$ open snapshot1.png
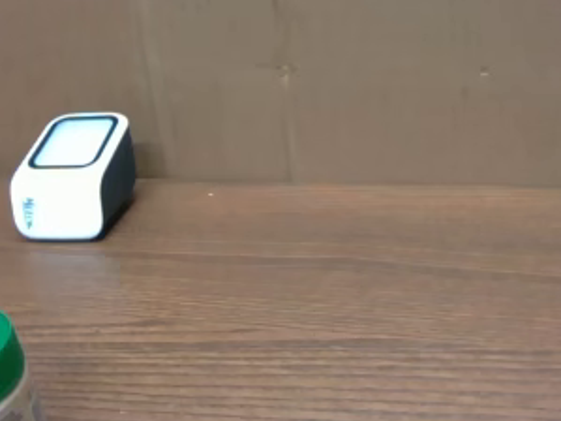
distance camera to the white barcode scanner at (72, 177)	55.0 centimeters
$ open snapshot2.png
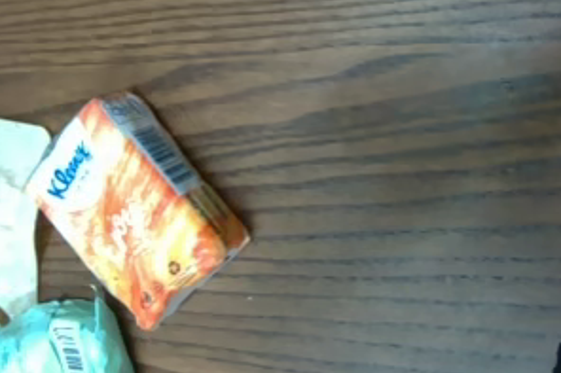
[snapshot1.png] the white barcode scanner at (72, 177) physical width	11.6 centimeters
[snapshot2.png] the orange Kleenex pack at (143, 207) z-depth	21.4 centimeters
